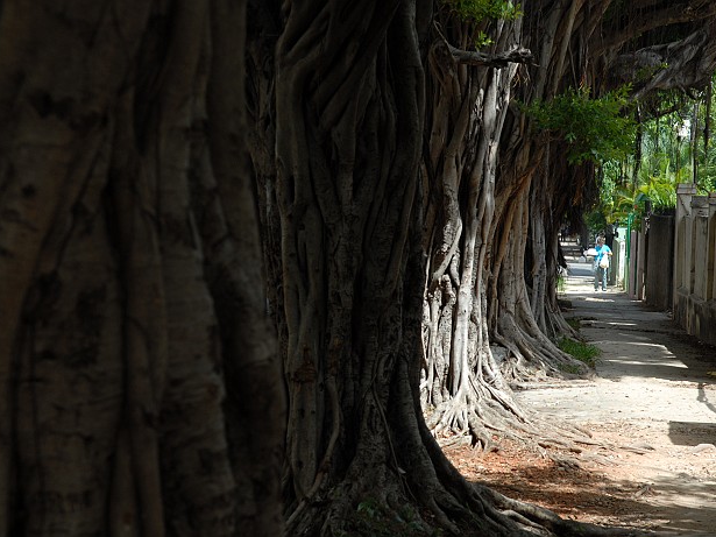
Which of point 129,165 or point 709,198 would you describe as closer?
point 129,165

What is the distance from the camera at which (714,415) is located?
10811mm

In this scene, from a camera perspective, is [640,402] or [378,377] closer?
[378,377]

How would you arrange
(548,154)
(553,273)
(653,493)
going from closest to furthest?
(653,493)
(548,154)
(553,273)

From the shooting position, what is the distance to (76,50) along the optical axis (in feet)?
7.97

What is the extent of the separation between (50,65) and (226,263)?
687mm

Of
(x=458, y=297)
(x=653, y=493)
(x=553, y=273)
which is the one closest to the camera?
(x=653, y=493)

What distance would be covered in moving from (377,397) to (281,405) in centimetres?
252

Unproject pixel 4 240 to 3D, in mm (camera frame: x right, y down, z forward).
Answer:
(-791, -62, 2420)

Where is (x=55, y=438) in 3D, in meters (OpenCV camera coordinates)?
(-0.70, 0.39, 2.50)

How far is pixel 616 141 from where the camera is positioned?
11339 millimetres

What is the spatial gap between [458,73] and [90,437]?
262 inches

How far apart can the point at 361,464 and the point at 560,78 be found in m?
8.38

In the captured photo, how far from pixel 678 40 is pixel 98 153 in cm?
1662

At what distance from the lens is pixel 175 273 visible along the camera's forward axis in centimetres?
267

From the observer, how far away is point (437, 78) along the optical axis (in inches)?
335

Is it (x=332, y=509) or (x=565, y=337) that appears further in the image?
(x=565, y=337)

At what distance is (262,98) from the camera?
576cm

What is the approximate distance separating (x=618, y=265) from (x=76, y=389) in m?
39.7

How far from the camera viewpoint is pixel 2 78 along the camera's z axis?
2.42 meters

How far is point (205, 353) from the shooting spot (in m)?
2.72

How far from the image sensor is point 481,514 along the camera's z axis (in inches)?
219

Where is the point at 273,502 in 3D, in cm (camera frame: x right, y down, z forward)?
(-23, 64, 295)
